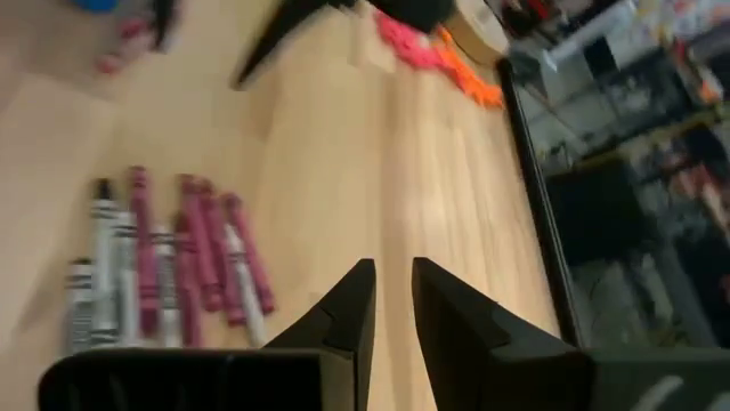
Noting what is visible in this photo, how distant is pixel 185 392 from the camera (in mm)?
35

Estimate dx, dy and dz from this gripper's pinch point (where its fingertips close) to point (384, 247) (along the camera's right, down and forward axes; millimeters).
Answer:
(7, 15, 202)

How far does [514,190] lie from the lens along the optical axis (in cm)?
50.8

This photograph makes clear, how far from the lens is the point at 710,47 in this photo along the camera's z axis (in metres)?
2.737

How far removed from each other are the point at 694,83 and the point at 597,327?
5.483 ft

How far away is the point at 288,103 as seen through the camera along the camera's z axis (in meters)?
0.305

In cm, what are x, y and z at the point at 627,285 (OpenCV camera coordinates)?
(162.4, 48.0, 224.8)

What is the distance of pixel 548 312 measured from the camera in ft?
1.438

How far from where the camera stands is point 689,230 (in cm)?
207.9

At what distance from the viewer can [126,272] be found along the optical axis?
0.182 metres

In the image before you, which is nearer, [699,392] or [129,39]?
[699,392]

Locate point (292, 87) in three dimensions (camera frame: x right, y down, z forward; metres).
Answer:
(-0.061, -0.103, 0.316)

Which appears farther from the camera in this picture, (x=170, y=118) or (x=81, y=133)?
(x=170, y=118)

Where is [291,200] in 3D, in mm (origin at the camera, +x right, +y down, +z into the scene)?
(-52, -5, 270)

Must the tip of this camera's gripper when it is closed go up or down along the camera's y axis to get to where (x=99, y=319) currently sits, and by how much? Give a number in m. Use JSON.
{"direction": "down", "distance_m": 0.033}

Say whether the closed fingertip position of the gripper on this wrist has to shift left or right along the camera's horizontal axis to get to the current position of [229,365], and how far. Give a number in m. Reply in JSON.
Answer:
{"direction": "left", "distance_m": 0.023}

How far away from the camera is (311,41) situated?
14.01 inches

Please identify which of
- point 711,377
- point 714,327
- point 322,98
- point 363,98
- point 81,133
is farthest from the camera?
point 714,327

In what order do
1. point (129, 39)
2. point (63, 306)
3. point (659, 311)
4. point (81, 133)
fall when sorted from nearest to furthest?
point (63, 306)
point (81, 133)
point (129, 39)
point (659, 311)

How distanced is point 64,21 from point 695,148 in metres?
2.990

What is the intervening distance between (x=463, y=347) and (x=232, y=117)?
24.6 centimetres

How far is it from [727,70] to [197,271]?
3.149 meters

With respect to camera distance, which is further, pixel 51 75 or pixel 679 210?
pixel 679 210

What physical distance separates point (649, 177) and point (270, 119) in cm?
286.3

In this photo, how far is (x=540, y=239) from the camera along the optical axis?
492 mm

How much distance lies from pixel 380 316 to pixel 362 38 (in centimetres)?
30.5

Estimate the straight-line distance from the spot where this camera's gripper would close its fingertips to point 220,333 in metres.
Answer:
0.140
